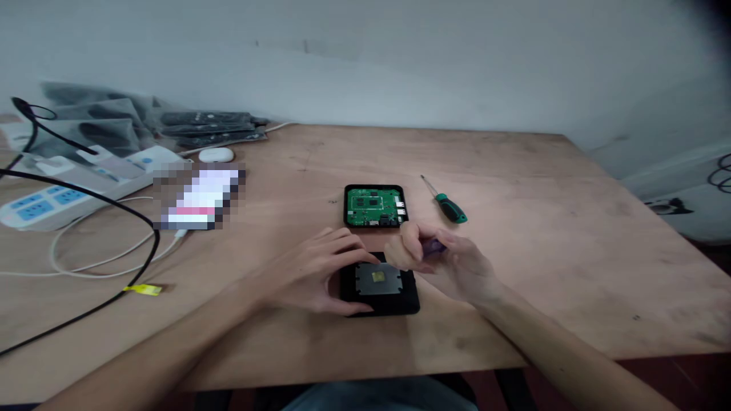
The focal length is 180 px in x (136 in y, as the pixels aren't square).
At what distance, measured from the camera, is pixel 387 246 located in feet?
0.70

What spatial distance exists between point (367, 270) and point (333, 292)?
0.06 m

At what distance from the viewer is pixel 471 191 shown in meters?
0.38

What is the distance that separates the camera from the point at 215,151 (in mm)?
363

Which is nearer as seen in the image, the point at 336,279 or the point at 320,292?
the point at 320,292

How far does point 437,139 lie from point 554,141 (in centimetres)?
35.7

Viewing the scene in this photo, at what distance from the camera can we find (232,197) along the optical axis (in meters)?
0.36

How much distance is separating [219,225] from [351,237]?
0.918 feet

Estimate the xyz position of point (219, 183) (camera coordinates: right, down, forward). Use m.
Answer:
(-0.277, -0.059, 0.343)

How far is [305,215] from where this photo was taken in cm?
31.5

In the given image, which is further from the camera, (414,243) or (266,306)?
(266,306)

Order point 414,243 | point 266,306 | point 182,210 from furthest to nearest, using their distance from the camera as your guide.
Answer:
point 182,210, point 266,306, point 414,243

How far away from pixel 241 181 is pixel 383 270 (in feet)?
1.15

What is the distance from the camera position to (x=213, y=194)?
32.8 centimetres

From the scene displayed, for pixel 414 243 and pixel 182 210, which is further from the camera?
pixel 182 210

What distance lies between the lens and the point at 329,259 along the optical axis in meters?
0.21

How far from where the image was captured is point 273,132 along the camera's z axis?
44.0 centimetres

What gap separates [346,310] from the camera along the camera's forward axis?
0.704 ft

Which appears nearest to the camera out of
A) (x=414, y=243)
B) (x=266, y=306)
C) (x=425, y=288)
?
(x=414, y=243)

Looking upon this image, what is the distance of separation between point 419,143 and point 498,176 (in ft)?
0.69

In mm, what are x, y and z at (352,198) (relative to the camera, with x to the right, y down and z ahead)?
(-22, -20, 334)

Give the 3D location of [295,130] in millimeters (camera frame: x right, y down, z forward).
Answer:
(-174, -255, 450)

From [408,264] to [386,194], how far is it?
19.3cm
